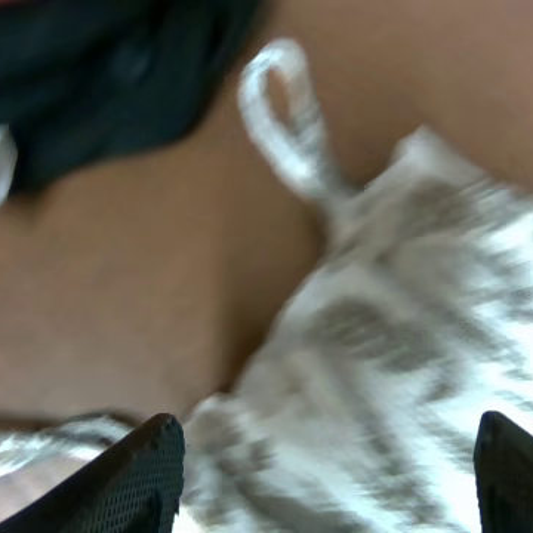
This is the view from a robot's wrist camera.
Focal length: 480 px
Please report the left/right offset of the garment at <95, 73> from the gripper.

About 7.8 centimetres to the left.

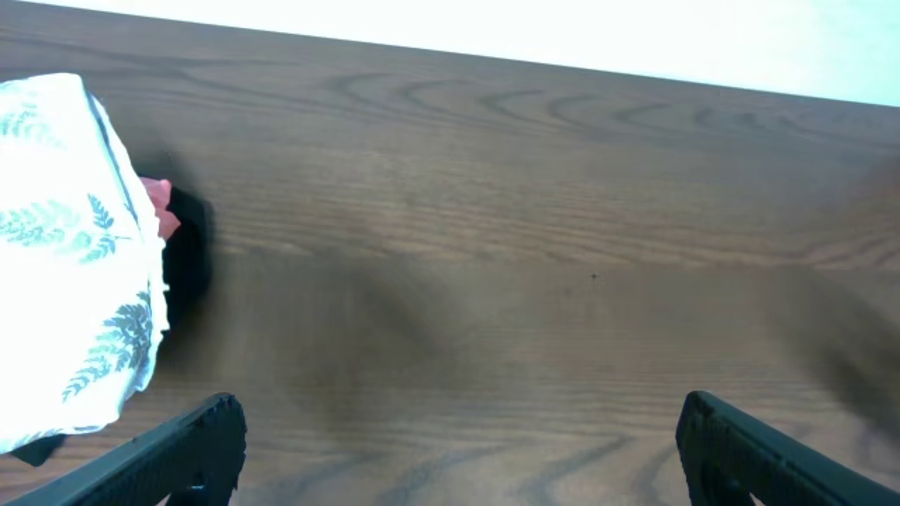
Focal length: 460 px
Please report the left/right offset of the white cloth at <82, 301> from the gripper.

About 20.1 centimetres to the left.

